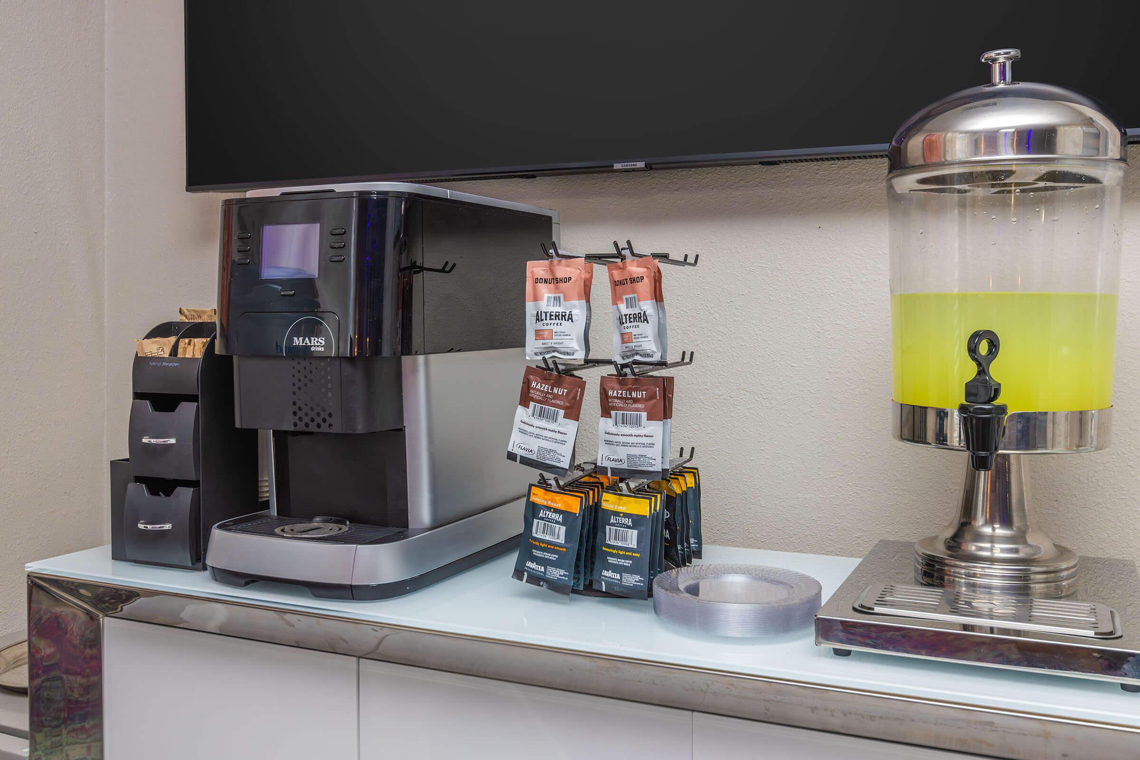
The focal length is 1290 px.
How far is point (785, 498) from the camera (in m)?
1.655
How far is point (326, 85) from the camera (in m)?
1.817
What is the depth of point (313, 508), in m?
1.503
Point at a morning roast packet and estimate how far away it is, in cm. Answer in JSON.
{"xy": [624, 545], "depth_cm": 133.5}
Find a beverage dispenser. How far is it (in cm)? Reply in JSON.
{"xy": [1019, 286], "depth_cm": 133.8}
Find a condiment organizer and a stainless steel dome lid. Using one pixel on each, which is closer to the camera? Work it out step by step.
Condiment organizer: pixel (183, 455), depth ≈ 149.9 cm
Stainless steel dome lid: pixel (1008, 123), depth ≈ 124.2 cm
Comparison: 124.2 < 149.9
Closer: stainless steel dome lid
